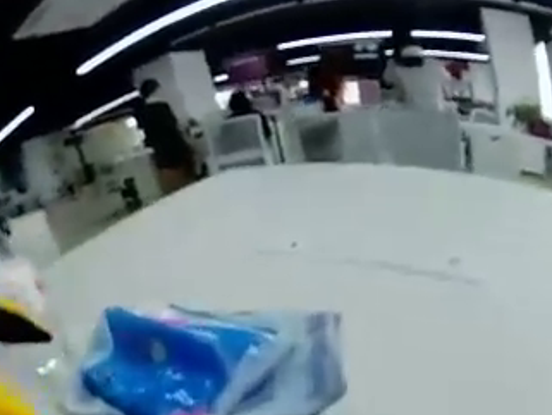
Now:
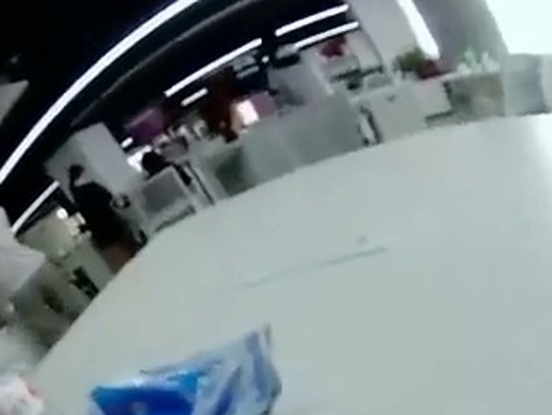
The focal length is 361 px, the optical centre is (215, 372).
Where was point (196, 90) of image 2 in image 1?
[309, 54]
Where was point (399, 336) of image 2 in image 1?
[472, 387]
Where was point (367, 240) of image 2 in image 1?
[455, 265]
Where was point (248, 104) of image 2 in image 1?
[354, 85]
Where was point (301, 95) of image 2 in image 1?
[413, 99]
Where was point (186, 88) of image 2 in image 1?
[300, 48]
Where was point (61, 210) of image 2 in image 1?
[131, 119]
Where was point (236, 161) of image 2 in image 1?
[325, 132]
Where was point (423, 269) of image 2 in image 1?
[509, 324]
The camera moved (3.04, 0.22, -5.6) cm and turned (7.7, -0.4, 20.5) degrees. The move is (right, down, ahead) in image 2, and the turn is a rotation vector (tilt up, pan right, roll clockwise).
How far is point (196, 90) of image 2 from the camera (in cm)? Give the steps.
Match in image 1: (309, 54)
Lens distortion: too large to triangulate
Depth: about 448.6 cm
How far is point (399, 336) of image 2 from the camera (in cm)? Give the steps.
Match in image 1: (472, 387)
Lens distortion: too large to triangulate
Depth: about 26.0 cm
